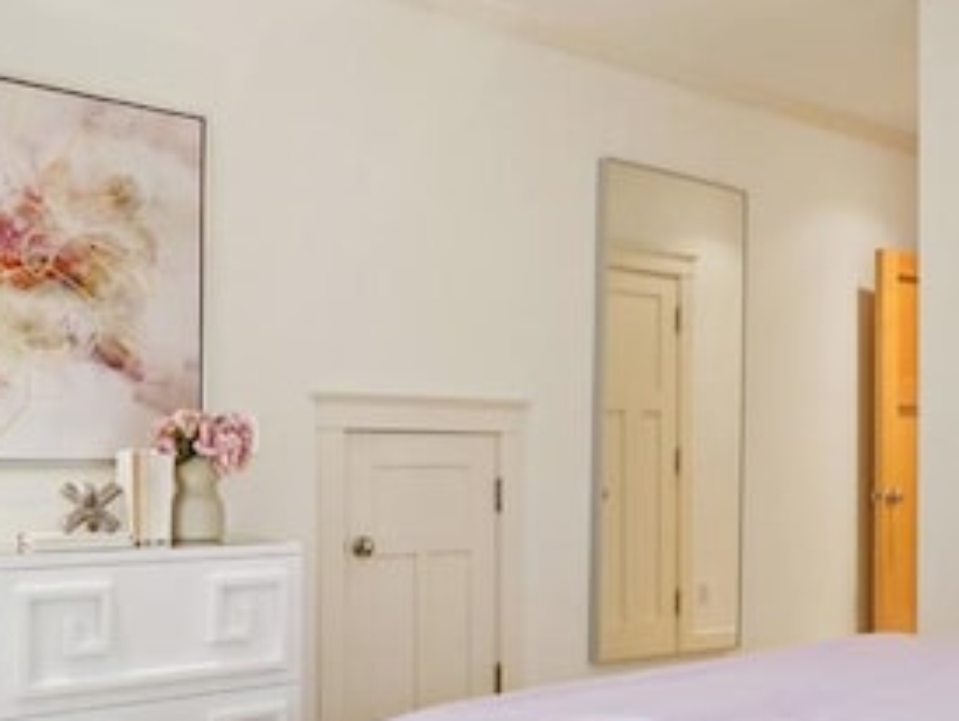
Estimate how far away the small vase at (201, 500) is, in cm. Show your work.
Edges: (198, 456), (198, 544)
Real size ~ 23.4 cm
Size in pixels = 544 - 456 = 88 px
Focal length ~ 1030 px
Distance = focal length * real size / size in pixels = 1030 * 23.4 / 88 = 273.9 cm
